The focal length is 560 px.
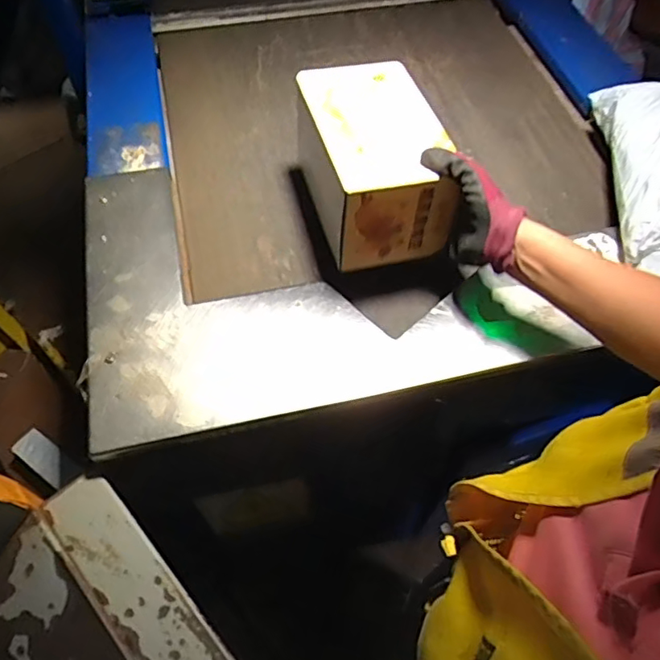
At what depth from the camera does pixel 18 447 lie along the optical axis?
1302 mm

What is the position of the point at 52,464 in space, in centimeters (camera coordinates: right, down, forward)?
(-64.8, 31.5, 130.7)

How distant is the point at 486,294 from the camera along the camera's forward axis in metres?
0.637

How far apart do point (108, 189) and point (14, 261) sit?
971 millimetres

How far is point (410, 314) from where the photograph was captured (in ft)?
2.173

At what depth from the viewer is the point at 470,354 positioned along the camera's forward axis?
1.984 ft

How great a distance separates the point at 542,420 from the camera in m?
0.769

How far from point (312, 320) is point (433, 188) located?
7.51 inches

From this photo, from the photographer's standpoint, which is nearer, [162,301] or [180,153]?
[162,301]

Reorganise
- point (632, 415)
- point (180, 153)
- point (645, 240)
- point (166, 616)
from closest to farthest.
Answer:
point (632, 415), point (166, 616), point (645, 240), point (180, 153)

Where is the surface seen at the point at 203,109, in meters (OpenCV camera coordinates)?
(-0.193, -0.335, 0.852)

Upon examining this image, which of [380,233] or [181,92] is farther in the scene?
[181,92]

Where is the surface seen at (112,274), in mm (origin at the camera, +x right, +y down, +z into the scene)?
(-253, -65, 650)

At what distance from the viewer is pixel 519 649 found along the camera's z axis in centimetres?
29.8

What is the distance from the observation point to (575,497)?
33.0 cm

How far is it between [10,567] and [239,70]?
75.9cm

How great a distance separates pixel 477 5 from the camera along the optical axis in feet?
3.317

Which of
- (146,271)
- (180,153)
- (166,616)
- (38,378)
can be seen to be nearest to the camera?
(166,616)

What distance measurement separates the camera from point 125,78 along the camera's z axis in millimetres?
864

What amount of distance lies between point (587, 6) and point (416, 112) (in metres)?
1.183

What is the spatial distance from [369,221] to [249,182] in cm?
26.8

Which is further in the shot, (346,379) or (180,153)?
(180,153)

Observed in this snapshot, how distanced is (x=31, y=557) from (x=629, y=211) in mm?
708
